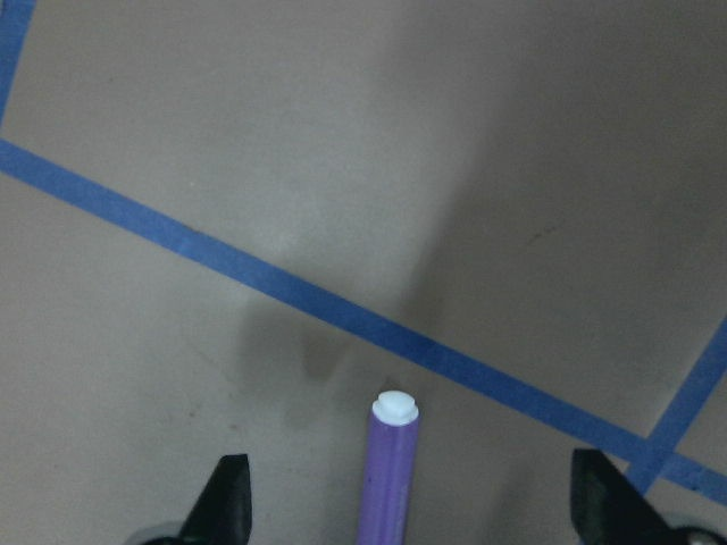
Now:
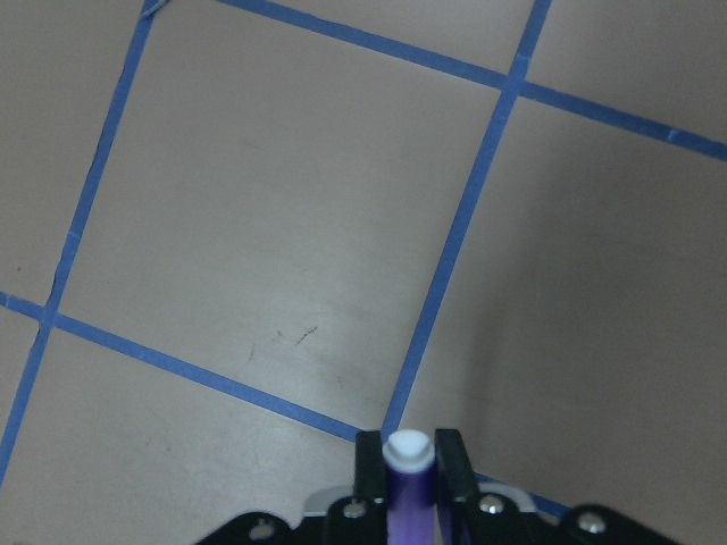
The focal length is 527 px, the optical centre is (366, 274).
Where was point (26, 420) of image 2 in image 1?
out of view
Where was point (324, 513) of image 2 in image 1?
on the gripper
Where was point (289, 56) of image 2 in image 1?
out of view
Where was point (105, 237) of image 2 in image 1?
out of view
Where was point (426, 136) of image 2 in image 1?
out of view
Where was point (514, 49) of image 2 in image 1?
out of view
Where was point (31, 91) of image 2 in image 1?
out of view
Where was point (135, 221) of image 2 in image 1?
out of view
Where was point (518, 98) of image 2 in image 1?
out of view
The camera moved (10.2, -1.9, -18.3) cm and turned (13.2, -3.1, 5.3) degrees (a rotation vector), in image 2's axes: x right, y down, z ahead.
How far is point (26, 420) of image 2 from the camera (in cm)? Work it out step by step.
Match in image 1: out of view, so can't triangulate
Depth by eye ≈ 36.3 cm
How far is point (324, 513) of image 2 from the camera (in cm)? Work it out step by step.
Match in image 1: it moves with the camera, so can't triangulate
Depth by eye ≈ 11.0 cm
